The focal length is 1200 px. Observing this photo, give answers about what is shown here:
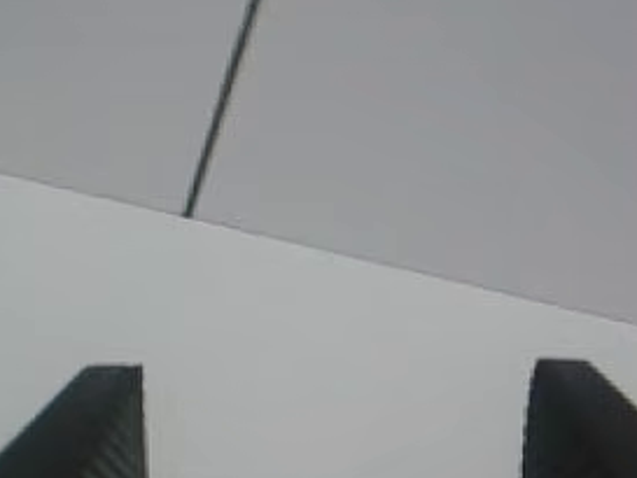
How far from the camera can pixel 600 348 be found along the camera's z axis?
0.514 metres

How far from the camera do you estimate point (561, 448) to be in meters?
0.107

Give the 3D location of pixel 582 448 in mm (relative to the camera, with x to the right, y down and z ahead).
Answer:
(22, 17, 101)

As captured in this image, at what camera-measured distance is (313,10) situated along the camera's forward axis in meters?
0.441

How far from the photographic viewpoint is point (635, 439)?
101 millimetres

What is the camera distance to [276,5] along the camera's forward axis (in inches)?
17.29

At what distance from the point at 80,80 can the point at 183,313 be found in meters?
0.098

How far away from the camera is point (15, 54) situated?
0.455 metres

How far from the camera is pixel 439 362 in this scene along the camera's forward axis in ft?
1.565

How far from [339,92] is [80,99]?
0.101 m

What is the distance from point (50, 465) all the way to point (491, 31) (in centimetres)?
37.2

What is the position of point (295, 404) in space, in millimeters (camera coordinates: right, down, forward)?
(-8, 59, 435)

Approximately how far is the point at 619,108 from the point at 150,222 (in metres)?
0.195

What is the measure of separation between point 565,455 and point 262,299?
0.374m

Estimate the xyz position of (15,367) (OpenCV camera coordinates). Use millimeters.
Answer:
(-102, 43, 413)

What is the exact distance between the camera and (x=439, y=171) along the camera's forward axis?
490 mm

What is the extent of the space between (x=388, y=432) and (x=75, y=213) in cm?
15.6

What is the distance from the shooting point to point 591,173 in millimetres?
490
